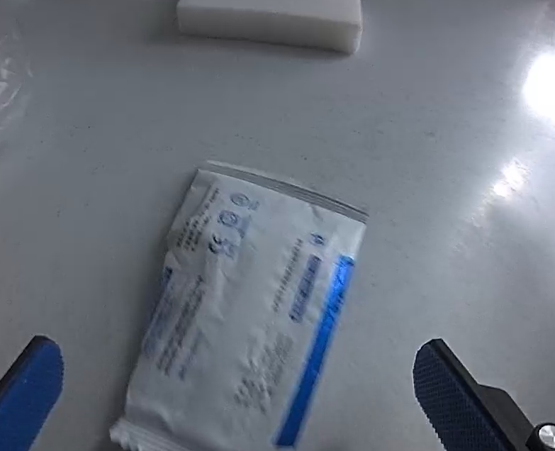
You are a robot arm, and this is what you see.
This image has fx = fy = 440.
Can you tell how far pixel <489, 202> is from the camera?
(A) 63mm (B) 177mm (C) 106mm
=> B
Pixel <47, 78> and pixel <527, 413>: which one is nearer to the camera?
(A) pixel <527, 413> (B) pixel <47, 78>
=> A
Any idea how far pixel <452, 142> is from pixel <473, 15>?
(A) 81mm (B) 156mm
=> B
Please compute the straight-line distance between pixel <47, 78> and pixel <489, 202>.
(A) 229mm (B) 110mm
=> A
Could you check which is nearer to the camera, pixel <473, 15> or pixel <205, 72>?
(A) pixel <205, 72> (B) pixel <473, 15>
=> A
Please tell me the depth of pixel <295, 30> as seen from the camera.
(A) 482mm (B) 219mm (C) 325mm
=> B
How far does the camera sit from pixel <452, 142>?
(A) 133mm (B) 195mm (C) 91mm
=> B
